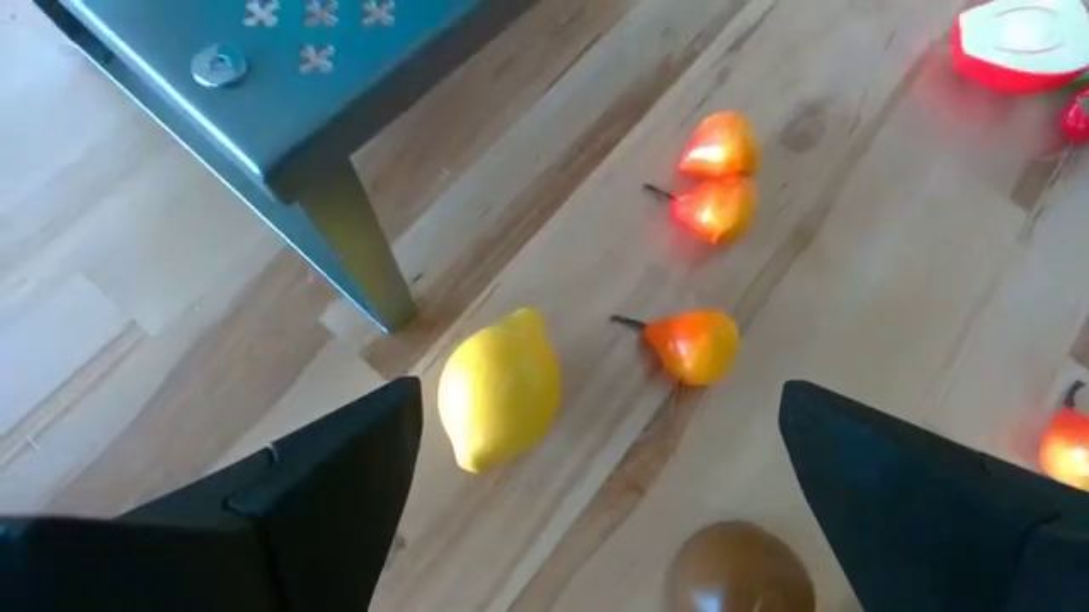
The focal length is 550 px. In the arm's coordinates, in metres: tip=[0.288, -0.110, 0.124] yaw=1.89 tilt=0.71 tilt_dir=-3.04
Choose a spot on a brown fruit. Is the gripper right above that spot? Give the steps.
Brown fruit: pixel (739, 572)
Spot straight below the gripper: (529, 451)
Gap right in the picture ≈ 0.071 m
Gap up in the picture ≈ -0.040 m
Picture right, in the arm's axes = (cos(yaw), sin(yaw)) = (cos(1.89), sin(1.89)) = (-0.314, 0.949)
Picture up, in the arm's axes = (-sin(yaw), cos(yaw)) = (-0.949, -0.314)
Move = gap right * picture right + gap up * picture up = 0.071 * (-0.314, 0.949) + (-0.040) * (-0.949, -0.314) = (0.016, 0.080) m
Goal = tip + move = (0.288, -0.110) + (0.016, 0.080) = (0.304, -0.030) m
Length of the move = sqrt(0.016^2 + 0.080^2) = 0.082 m
Lined up (within 0.02 m)? 0.082 >= 0.02, so no
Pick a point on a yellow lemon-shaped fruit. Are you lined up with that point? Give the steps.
Yellow lemon-shaped fruit: pixel (501, 373)
Spot straight below the gripper: (529, 451)
Gap right in the picture ≈ -0.013 m
Gap up in the picture ≈ 0.024 m
Picture right, in the arm's axes = (cos(yaw), sin(yaw)) = (cos(1.89), sin(1.89)) = (-0.314, 0.949)
Picture up, in the arm's axes = (-sin(yaw), cos(yaw)) = (-0.949, -0.314)
Move = gap right * picture right + gap up * picture up = -0.013 * (-0.314, 0.949) + 0.024 * (-0.949, -0.314) = (-0.019, -0.020) m
Goal = tip + move = (0.288, -0.110) + (-0.019, -0.020) = (0.269, -0.130) m
Length of the move = sqrt((-0.019)^2 + (-0.020)^2) = 0.028 m
Lined up (within 0.02 m)? 0.028 >= 0.02, so no
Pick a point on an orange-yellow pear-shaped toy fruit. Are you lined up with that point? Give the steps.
Orange-yellow pear-shaped toy fruit: pixel (693, 339)
Spot straight below the gripper: (529, 451)
Gap right in the picture ≈ 0.061 m
Gap up in the picture ≈ 0.042 m
Picture right, in the arm's axes = (cos(yaw), sin(yaw)) = (cos(1.89), sin(1.89)) = (-0.314, 0.949)
Picture up, in the arm's axes = (-sin(yaw), cos(yaw)) = (-0.949, -0.314)
Move = gap right * picture right + gap up * picture up = 0.061 * (-0.314, 0.949) + 0.042 * (-0.949, -0.314) = (-0.059, 0.045) m
Goal = tip + move = (0.288, -0.110) + (-0.059, 0.045) = (0.229, -0.065) m
Length of the move = sqrt((-0.059)^2 + 0.045^2) = 0.074 m
Lined up (within 0.02 m)? 0.074 >= 0.02, so no
